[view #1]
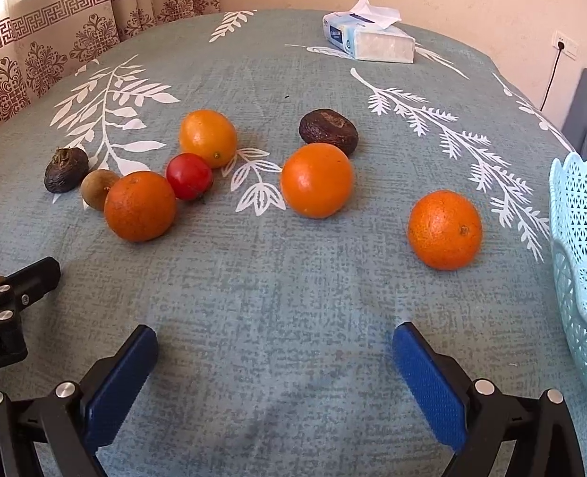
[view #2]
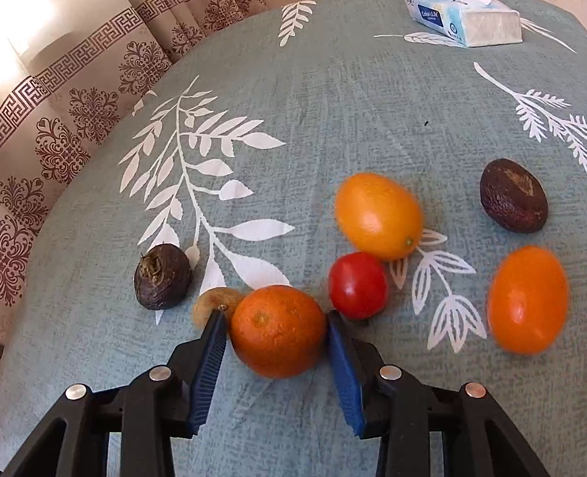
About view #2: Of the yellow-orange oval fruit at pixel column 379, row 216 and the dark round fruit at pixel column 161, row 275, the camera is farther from the dark round fruit.
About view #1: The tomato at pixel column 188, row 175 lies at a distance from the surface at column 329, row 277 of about 9 cm.
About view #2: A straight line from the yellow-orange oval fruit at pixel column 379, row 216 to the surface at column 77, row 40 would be 62 cm long.
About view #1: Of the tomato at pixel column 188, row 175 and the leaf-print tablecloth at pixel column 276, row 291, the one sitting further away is the tomato.
